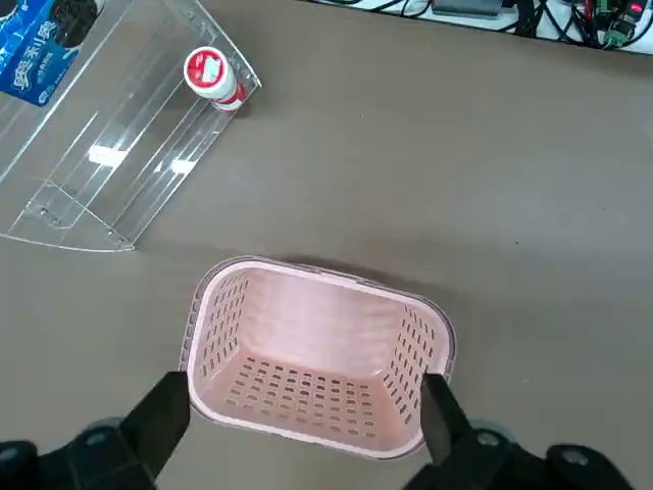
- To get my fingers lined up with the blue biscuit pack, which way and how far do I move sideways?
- left: 24 centimeters
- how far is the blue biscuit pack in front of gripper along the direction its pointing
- 21 centimeters
